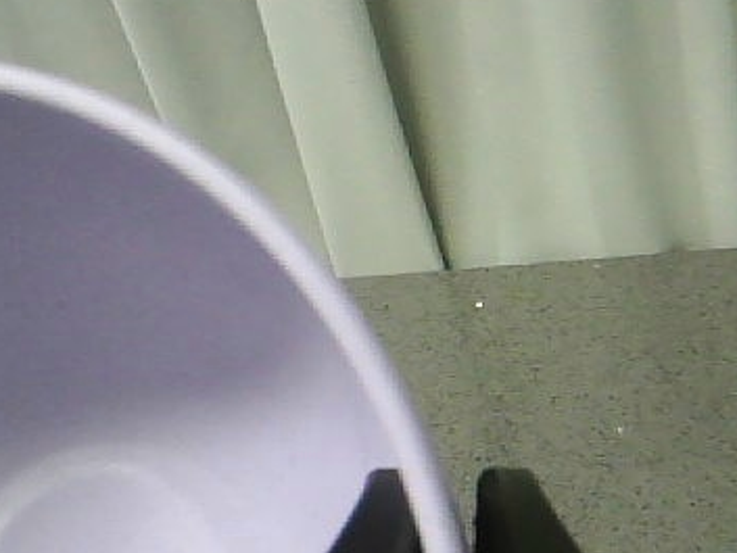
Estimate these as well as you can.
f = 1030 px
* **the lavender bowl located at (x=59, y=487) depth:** 168 millimetres.
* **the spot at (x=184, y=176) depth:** 125 millimetres.
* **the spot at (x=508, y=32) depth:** 715 millimetres.
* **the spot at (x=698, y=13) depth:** 665 millimetres.
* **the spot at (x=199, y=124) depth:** 801 millimetres.
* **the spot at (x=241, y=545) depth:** 159 millimetres.
